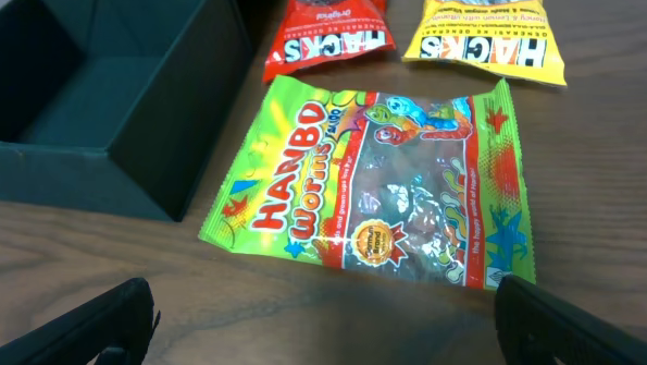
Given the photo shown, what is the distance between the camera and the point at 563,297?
0.18 meters

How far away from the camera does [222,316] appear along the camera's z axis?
20.2cm

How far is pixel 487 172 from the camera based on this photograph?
0.21 meters

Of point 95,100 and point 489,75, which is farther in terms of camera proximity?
point 95,100

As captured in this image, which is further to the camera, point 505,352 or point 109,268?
point 109,268

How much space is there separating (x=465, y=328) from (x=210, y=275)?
0.486 ft

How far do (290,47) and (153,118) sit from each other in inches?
5.54

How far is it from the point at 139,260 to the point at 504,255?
21.8cm

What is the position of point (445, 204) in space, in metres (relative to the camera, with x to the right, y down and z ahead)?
(0.068, 0.012, 0.198)

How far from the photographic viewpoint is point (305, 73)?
0.31 metres

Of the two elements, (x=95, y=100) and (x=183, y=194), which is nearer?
(x=183, y=194)

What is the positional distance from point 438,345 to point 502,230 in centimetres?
6.9

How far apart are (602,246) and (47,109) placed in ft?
1.48

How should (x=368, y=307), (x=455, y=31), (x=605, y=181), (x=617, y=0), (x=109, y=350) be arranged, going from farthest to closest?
(x=617, y=0) > (x=455, y=31) > (x=605, y=181) > (x=368, y=307) > (x=109, y=350)

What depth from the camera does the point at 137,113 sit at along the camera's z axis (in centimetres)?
19.0

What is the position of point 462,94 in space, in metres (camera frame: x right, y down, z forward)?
(0.107, -0.068, 0.272)

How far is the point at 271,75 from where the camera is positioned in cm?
29.8

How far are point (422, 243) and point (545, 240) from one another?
74mm

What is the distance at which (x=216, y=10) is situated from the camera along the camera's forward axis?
0.26 metres

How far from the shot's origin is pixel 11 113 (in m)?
0.30

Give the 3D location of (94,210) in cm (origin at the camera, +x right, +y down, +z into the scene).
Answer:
(-16.7, 2.1, 25.3)

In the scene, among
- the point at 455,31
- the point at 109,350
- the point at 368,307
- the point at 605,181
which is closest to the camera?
the point at 109,350

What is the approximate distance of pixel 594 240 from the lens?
7.84 inches
